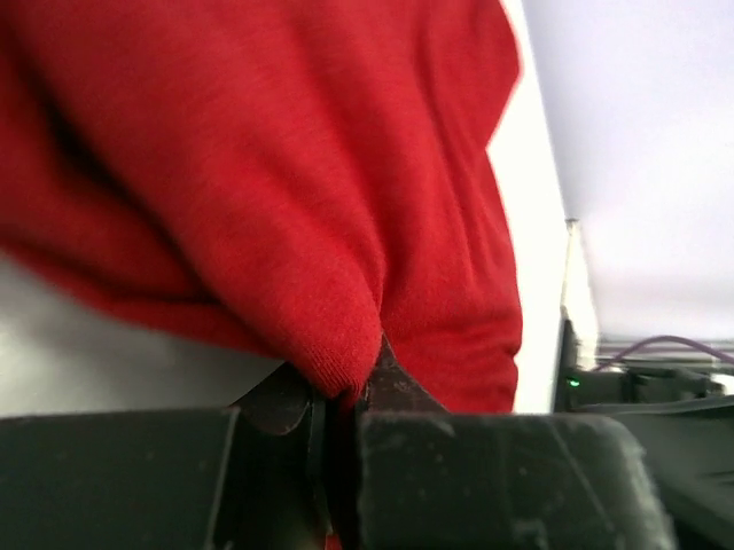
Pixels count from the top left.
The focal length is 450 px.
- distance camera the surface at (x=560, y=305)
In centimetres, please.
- Roughly 58.0 cm from the viewpoint.
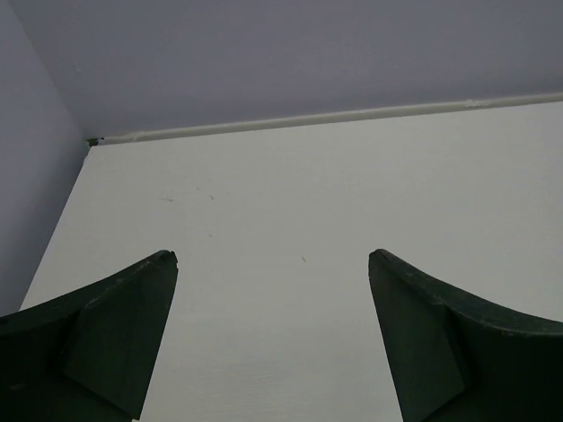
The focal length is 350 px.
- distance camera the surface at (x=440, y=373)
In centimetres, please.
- Roughly 8.2 cm from the viewpoint.
